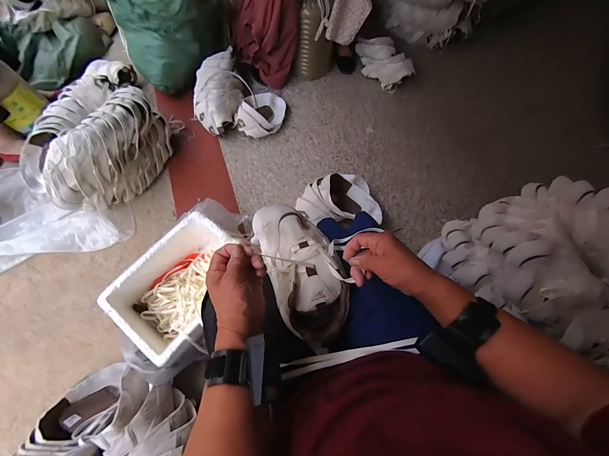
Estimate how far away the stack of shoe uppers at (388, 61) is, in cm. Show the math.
Endpoints: (358, 38), (400, 83)
Actual size ≈ 29.9 cm
Size in pixels = sqrt((400 - 358)^2 + (83 - 38)^2) = 62 px
Focal length ≈ 280 px
Distance from the camera = focal length * actual size / size in pixels = 280 * 29.9 / 62 = 135.0 cm
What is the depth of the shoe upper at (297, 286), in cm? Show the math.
Endpoints: (267, 206), (325, 351)
Actual size ≈ 27.1 cm
Size in pixels = sqrt((325 - 267)^2 + (351 - 206)^2) = 156 px
Distance from the camera = focal length * actual size / size in pixels = 280 * 27.1 / 156 = 48.6 cm
